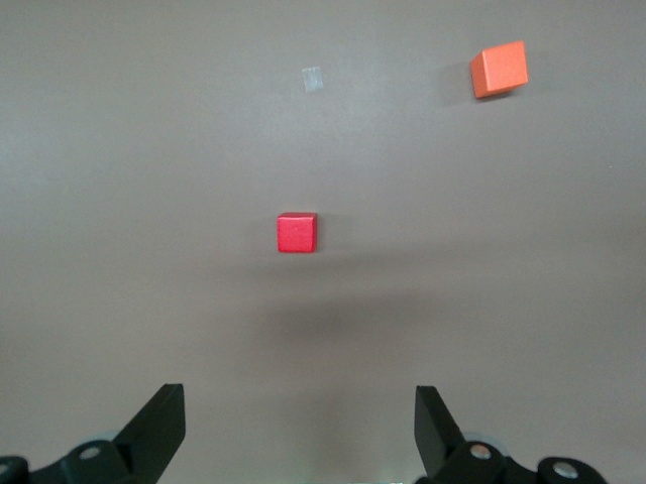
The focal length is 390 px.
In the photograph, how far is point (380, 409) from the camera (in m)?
0.617

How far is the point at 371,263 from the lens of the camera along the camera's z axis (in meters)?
0.573

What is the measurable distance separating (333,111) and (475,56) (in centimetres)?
19.2

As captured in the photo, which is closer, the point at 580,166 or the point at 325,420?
the point at 580,166

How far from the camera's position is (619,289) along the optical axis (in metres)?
0.561

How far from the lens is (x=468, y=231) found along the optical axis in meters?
0.556

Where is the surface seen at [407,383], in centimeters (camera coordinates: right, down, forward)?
(12.6, 21.4, 60.6)

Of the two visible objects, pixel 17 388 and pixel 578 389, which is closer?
pixel 578 389

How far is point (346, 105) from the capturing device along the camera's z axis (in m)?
0.532

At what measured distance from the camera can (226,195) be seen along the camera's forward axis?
0.565 meters

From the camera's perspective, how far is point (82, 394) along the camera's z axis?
2.102ft

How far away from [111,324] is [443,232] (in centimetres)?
52.9

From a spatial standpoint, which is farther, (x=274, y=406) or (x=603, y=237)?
(x=274, y=406)

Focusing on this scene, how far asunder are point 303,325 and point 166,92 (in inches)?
15.28

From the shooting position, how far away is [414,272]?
57.2 centimetres

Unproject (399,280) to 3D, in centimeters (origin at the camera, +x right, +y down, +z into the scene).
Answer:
(10.7, 5.1, 57.5)

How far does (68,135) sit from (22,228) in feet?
0.535

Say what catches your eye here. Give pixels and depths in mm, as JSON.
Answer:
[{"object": "orange-red cube", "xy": [499, 70], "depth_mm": 471}, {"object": "red block", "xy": [297, 232], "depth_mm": 520}]
